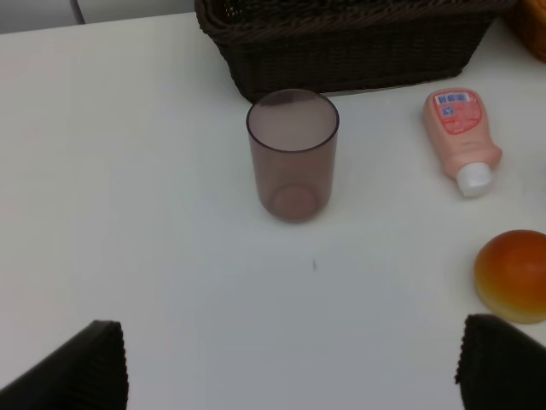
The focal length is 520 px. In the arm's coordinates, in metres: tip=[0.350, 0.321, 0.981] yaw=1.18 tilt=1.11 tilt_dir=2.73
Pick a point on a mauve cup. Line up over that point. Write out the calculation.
Mauve cup: at (293, 155)
Where the gripper would land: below the image
Error right in the image ≈ 0.013 m
Error up in the image ≈ 0.201 m
Image right, in the arm's axes = (cos(yaw), sin(yaw)) = (cos(1.18), sin(1.18)) = (0.381, 0.925)
Image up, in the arm's axes = (-sin(yaw), cos(yaw)) = (-0.925, 0.381)
Move = error right * image right + error up * image up = 0.013 * (0.381, 0.925) + 0.201 * (-0.925, 0.381) = (-0.181, 0.089) m
New position = tip + move = (0.350, 0.321) + (-0.181, 0.089) = (0.169, 0.410) m
Length of the move = sqrt((-0.181)^2 + 0.089^2) = 0.202 m
Lined up before the move (within 0.02 m)? 0.202 >= 0.02, so no
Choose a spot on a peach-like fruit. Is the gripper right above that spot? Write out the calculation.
Peach-like fruit: at (513, 274)
Where the gripper would land: below the image
Error right in the image ≈ 0.161 m
Error up in the image ≈ 0.132 m
Image right, in the arm's axes = (cos(yaw), sin(yaw)) = (cos(1.18), sin(1.18)) = (0.381, 0.925)
Image up, in the arm's axes = (-sin(yaw), cos(yaw)) = (-0.925, 0.381)
Move = error right * image right + error up * image up = 0.161 * (0.381, 0.925) + 0.132 * (-0.925, 0.381) = (-0.061, 0.199) m
New position = tip + move = (0.350, 0.321) + (-0.061, 0.199) = (0.289, 0.520) m
Length of the move = sqrt((-0.061)^2 + 0.199^2) = 0.208 m
Lined up (within 0.02 m)? 0.208 >= 0.02, so no
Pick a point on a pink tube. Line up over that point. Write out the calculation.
Pink tube: at (461, 137)
Where the gripper would land: below the image
Error right in the image ≈ 0.162 m
Error up in the image ≈ 0.274 m
Image right, in the arm's axes = (cos(yaw), sin(yaw)) = (cos(1.18), sin(1.18)) = (0.381, 0.925)
Image up, in the arm's axes = (-sin(yaw), cos(yaw)) = (-0.925, 0.381)
Move = error right * image right + error up * image up = 0.162 * (0.381, 0.925) + 0.274 * (-0.925, 0.381) = (-0.192, 0.254) m
New position = tip + move = (0.350, 0.321) + (-0.192, 0.254) = (0.158, 0.575) m
Length of the move = sqrt((-0.192)^2 + 0.254^2) = 0.318 m
Lined up before the move (within 0.02 m)? 0.318 >= 0.02, so no
